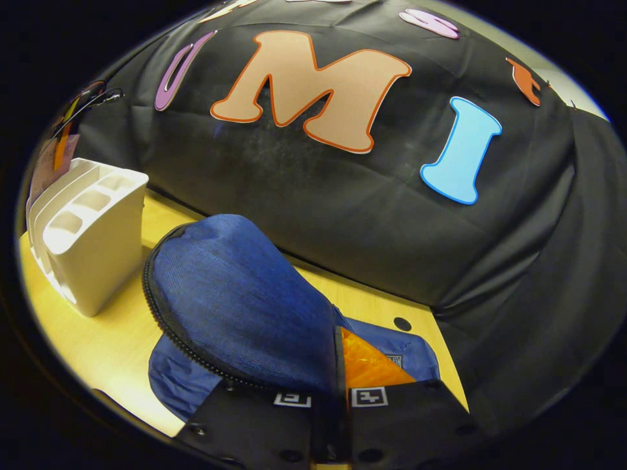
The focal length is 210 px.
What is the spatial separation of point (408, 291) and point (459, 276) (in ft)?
0.510

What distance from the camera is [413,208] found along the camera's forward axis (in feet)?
1.384

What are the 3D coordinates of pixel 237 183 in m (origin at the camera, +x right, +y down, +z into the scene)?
(-0.182, -0.139, 0.463)

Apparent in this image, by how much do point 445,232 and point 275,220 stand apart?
1.331 feet

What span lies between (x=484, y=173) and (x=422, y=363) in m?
0.477

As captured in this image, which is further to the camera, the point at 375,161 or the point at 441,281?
the point at 441,281

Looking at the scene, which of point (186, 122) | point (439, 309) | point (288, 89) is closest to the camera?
point (288, 89)

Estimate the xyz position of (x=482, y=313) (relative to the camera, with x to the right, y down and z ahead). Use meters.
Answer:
(0.563, 0.301, 0.491)

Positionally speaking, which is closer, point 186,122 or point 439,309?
point 186,122

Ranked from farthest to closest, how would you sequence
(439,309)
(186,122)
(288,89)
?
(439,309), (186,122), (288,89)

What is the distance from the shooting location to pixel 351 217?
0.454 meters

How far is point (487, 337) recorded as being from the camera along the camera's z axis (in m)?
0.488

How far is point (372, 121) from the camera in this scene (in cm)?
36.1

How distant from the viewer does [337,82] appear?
0.315m

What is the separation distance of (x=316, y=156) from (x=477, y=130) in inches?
15.47

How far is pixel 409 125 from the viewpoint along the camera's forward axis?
35.2 centimetres

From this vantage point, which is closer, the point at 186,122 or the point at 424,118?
the point at 424,118

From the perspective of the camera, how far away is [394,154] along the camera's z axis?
385 mm

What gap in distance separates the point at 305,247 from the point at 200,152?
387 mm

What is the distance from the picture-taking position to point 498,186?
35.7 cm

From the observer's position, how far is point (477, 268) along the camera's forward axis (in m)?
0.446

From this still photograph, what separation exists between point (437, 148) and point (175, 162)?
0.661m

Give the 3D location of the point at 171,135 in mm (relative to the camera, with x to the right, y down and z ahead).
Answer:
(-401, -311, 418)
